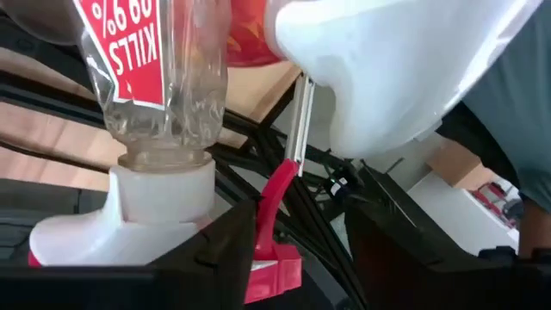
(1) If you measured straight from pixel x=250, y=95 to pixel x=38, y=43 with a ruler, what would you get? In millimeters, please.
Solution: 219 millimeters
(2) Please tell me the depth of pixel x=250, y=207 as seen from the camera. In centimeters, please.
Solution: 9.3 centimeters
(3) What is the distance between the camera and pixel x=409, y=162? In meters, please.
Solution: 2.496 meters
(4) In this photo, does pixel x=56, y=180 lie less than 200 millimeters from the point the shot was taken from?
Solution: No
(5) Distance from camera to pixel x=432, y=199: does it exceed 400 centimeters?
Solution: No
